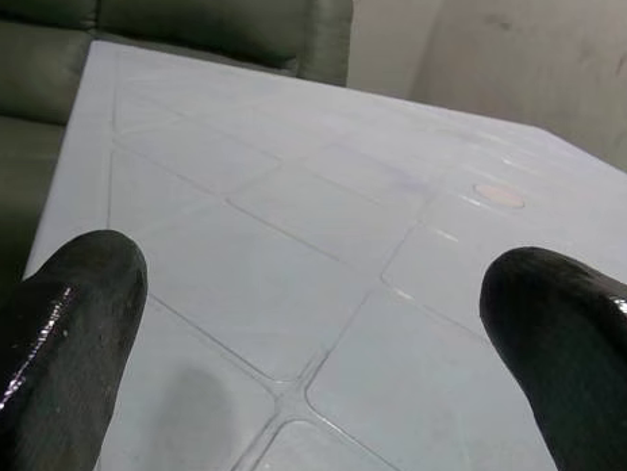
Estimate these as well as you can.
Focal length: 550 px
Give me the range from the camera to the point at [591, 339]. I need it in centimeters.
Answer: roughly 7.6 cm
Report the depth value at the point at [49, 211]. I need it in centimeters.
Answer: roughly 28.0 cm
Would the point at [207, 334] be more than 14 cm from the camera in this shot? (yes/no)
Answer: yes
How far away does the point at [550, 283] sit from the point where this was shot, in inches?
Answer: roughly 3.4 in
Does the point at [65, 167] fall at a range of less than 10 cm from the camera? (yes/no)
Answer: no
